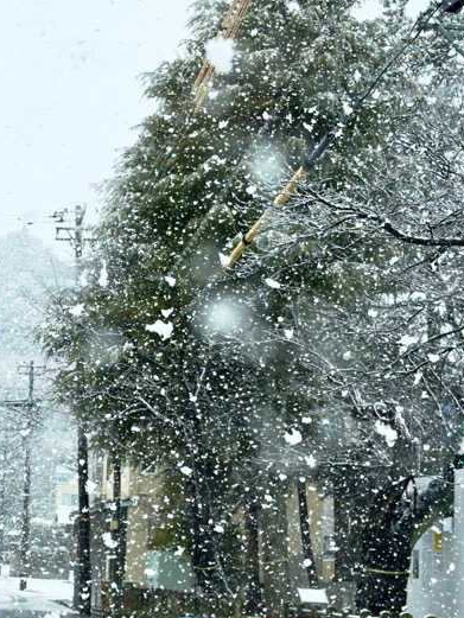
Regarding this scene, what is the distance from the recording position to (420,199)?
17.1 metres

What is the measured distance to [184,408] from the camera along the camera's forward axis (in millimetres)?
32481

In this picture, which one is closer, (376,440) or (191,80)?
(376,440)

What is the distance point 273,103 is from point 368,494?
31.5ft

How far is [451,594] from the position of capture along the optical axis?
25729 millimetres

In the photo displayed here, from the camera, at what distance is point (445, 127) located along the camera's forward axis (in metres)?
18.2

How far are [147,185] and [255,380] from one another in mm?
5973

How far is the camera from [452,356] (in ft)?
77.2

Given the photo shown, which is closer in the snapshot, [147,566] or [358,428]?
[358,428]

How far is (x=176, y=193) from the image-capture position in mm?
31401

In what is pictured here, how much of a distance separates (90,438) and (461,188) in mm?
24797

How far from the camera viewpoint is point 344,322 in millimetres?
22483

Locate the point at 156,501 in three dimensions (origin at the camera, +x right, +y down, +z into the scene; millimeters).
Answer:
(-2738, 6927, 45968)

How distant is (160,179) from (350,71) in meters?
5.58

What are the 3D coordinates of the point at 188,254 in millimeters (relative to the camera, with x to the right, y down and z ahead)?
(-1050, -1303, 30494)

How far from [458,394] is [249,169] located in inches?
294

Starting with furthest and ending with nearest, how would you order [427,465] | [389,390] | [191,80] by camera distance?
1. [191,80]
2. [427,465]
3. [389,390]

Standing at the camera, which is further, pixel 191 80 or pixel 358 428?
pixel 191 80

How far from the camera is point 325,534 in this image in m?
42.1

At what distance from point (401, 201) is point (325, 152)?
12.9m

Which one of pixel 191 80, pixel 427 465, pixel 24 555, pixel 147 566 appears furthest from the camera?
pixel 24 555

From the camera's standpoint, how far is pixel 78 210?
46601 millimetres

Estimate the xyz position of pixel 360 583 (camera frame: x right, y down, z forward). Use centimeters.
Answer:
(278, 596, 2800)
